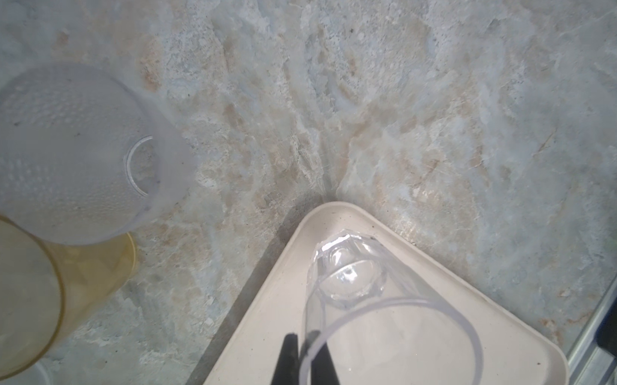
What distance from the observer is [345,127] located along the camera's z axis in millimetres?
195

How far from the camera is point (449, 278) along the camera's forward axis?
0.205 metres

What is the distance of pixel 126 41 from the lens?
0.178m

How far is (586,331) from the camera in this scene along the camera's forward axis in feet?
0.733

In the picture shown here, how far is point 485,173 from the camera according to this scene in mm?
207

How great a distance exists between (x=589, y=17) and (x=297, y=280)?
1.014 ft

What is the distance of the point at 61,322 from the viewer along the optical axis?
11.4cm

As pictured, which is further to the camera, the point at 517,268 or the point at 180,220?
the point at 517,268

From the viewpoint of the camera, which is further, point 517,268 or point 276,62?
point 517,268

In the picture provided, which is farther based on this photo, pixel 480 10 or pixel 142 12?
pixel 480 10

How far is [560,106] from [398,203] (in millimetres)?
157

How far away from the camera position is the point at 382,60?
0.195 metres

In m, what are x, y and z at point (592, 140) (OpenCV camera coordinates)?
(0.242, -0.041, 0.215)

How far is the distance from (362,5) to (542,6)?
0.147m

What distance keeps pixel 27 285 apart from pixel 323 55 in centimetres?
20.7

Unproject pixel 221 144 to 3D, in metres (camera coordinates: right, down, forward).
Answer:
(-0.064, -0.032, 0.187)

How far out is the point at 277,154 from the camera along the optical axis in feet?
0.626
